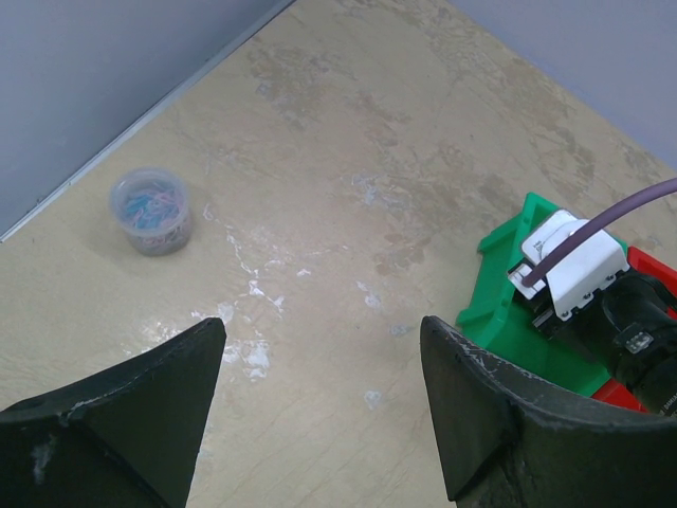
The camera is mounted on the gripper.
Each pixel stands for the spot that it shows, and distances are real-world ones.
Question: Estimate the distance that separates point column 52, row 454 and point column 207, row 403.
Answer: Around 7.1 centimeters, point to point.

Question: Estimate the extra distance from the camera to point column 581, row 376 compared with point column 52, row 454.
Answer: Just about 31.9 centimeters.

Question: What's the depth of point column 121, row 280 in this frame?
Answer: It's about 35.5 centimeters away.

Question: Distance to point column 196, row 126 exceeds distance to point column 207, row 403 by how much?
Answer: Point column 196, row 126 sits 29.4 centimeters further back.

